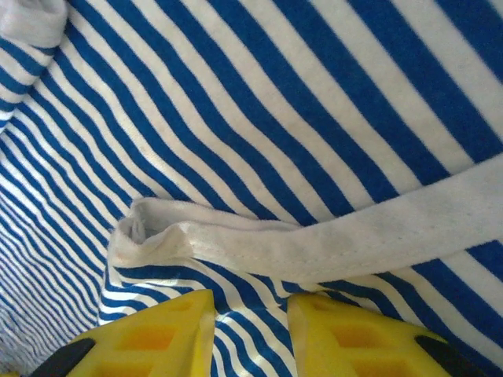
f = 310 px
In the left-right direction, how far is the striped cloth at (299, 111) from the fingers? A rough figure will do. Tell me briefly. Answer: Around 1 cm to the right.
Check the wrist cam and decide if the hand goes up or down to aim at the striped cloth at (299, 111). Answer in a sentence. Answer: Go up to aim at the striped cloth at (299, 111).
